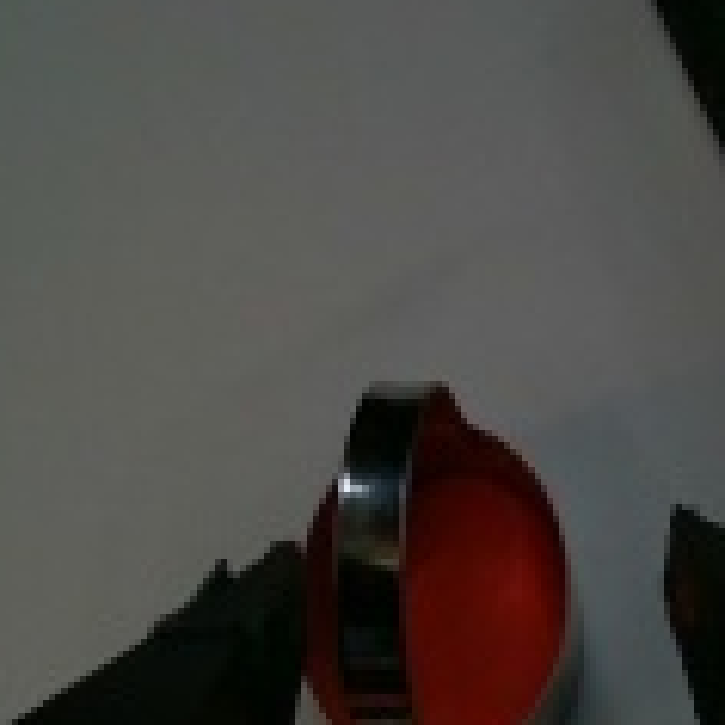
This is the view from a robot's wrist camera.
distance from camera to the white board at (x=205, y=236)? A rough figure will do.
271 millimeters
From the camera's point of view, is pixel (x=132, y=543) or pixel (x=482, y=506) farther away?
Pixel (x=132, y=543)
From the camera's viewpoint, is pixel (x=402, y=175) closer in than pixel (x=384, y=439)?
No
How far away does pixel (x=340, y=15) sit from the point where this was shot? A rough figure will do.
283 millimeters
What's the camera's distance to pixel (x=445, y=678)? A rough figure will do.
188 millimeters
